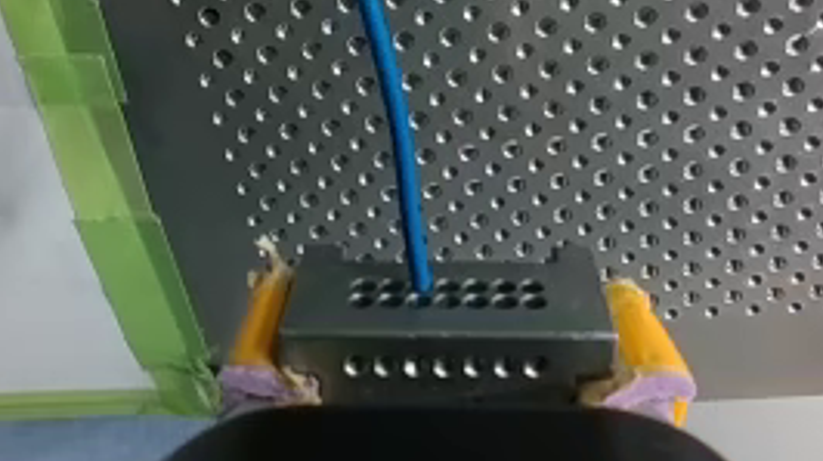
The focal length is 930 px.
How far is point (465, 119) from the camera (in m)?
0.417
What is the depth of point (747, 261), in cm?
45.2
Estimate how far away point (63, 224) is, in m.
0.467
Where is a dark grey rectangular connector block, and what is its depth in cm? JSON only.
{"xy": [502, 335], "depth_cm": 12.3}
